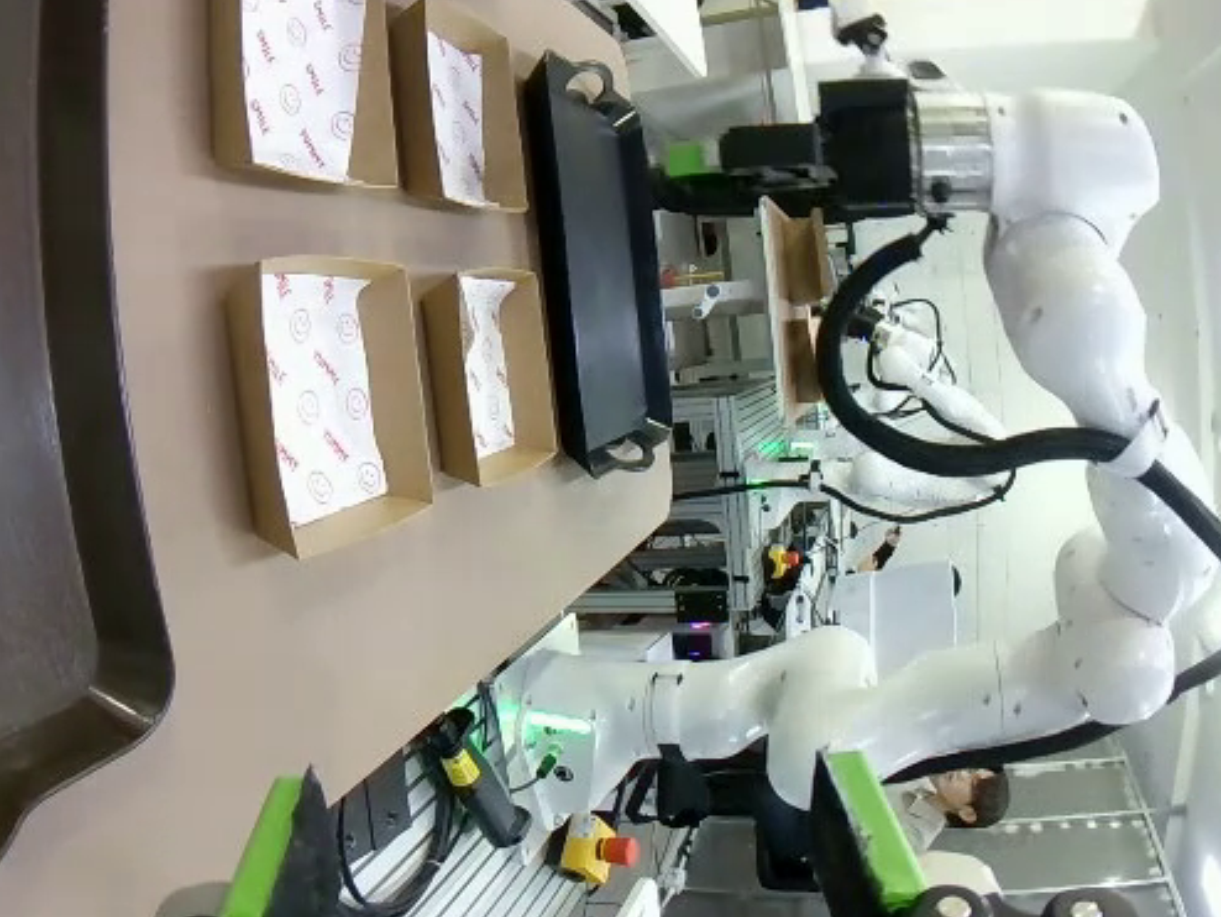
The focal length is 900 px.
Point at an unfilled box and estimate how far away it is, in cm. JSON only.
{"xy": [322, 325], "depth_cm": 47.5}
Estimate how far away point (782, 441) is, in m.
3.054
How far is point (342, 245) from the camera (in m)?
0.504
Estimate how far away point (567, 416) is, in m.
0.793
